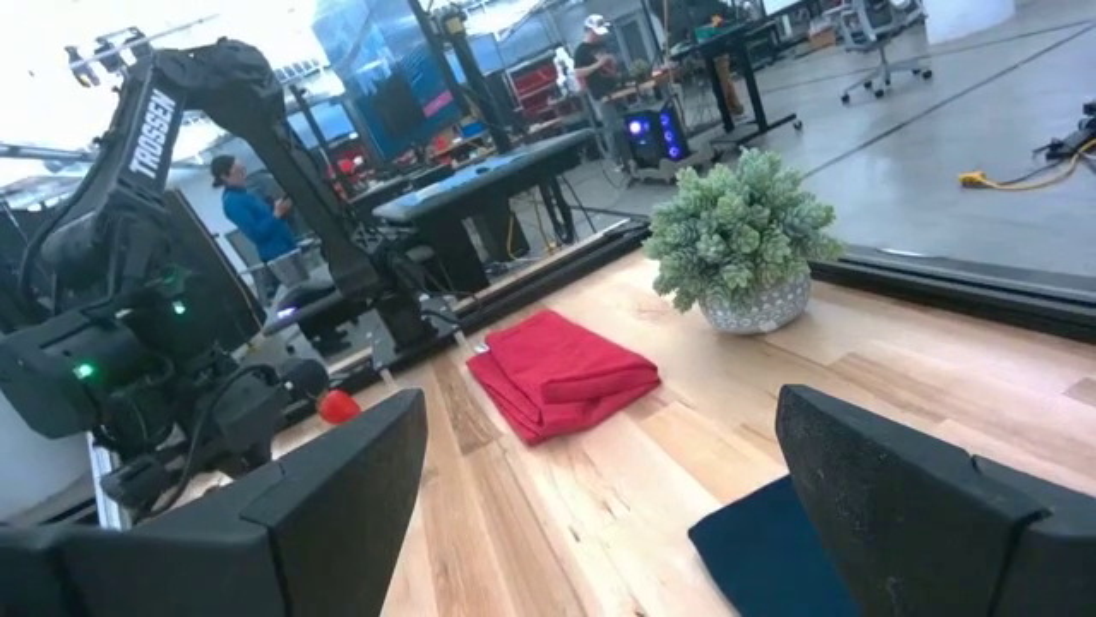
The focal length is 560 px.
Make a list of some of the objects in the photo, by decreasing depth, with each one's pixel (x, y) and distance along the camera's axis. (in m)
1. black desk: [735, 40], 4.220 m
2. green potted plant: [641, 71], 4.153 m
3. black computer tower: [655, 134], 4.143 m
4. yellow power cord: [978, 179], 2.475 m
5. black desk: [482, 192], 1.181 m
6. red folded cloth: [547, 374], 0.542 m
7. green potted plant: [738, 244], 0.403 m
8. dark blue cloth: [762, 551], 0.275 m

